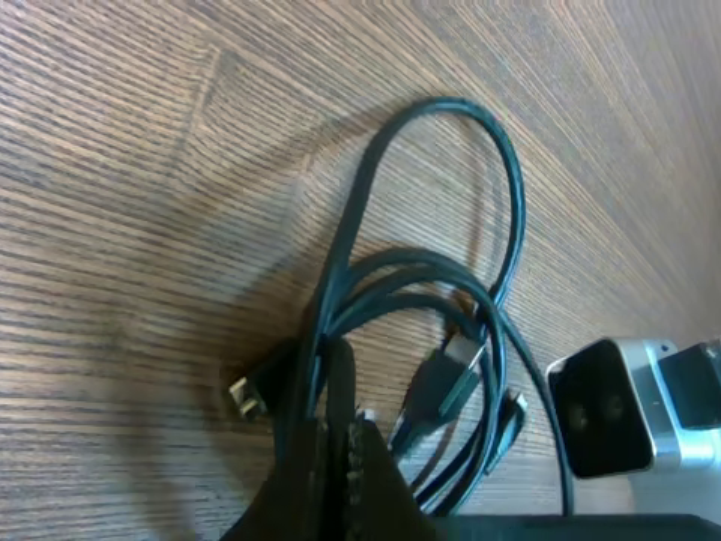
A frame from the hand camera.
Measured from the camera, the closer of the spot at pixel (630, 56) and the plug seen at (247, 394) is the plug seen at (247, 394).
In this photo, of the spot at pixel (314, 206) and the spot at pixel (72, 403), the one closer to the camera is the spot at pixel (72, 403).
From the camera, the spot at pixel (392, 397) is more distant than the spot at pixel (346, 188) by 3.0 centimeters.
In the real scene, the spot at pixel (314, 206) and the spot at pixel (346, 188) are separated by 1.4 centimeters, point to point.
The spot at pixel (352, 272) is at a depth of 16.4 centimeters.
The spot at pixel (669, 314) has a depth from the camera of 42.1 centimeters.
